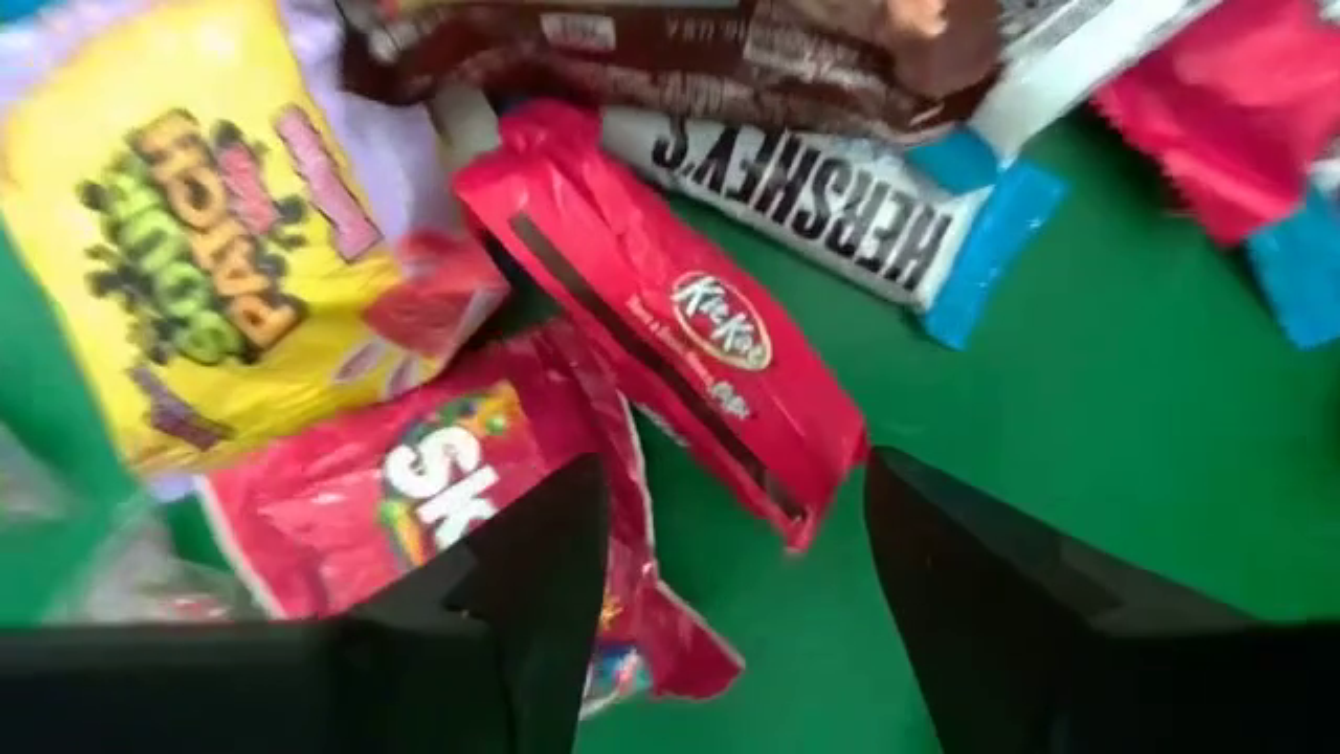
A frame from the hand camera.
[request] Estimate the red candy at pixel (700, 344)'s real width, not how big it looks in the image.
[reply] Around 0.025 m.
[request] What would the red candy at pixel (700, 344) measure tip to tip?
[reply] Around 0.074 m.
